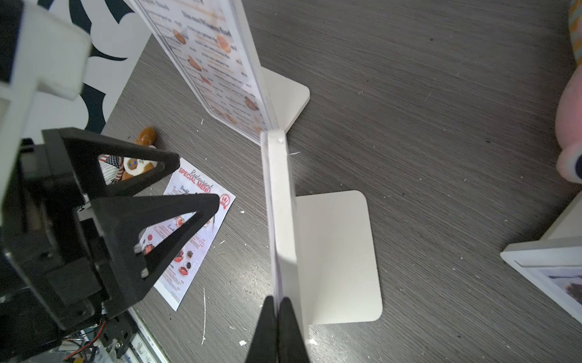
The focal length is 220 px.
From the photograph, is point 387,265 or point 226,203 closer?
point 387,265

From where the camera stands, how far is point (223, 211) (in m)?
0.346

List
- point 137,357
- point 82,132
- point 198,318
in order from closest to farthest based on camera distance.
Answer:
point 82,132 < point 198,318 < point 137,357

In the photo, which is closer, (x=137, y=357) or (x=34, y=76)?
(x=34, y=76)

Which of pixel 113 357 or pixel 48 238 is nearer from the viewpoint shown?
pixel 48 238

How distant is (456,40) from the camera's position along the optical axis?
0.905 feet

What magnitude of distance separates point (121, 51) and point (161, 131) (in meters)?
0.238

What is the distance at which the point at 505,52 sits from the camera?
25.8 cm

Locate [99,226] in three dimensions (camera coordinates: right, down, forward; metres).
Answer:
(-0.093, 0.020, 0.101)

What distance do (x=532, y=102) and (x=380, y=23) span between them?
0.200 m

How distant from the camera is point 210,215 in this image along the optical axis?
0.522 ft

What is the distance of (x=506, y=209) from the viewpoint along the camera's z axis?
23.5 centimetres

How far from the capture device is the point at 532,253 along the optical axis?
0.640 ft

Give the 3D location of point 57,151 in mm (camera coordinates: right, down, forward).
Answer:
(-146, -17, 129)

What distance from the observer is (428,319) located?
24.2 centimetres

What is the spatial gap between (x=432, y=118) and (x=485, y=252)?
0.152 metres

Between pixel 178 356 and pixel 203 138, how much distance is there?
0.341 metres

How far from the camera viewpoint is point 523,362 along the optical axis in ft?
0.703

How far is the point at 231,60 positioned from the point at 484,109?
0.933 feet

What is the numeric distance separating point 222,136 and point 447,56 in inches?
13.31

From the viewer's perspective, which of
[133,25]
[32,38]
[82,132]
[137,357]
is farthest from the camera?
[133,25]

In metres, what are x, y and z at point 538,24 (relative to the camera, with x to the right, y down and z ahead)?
(0.277, -0.164, 0.252)

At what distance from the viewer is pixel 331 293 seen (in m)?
0.277
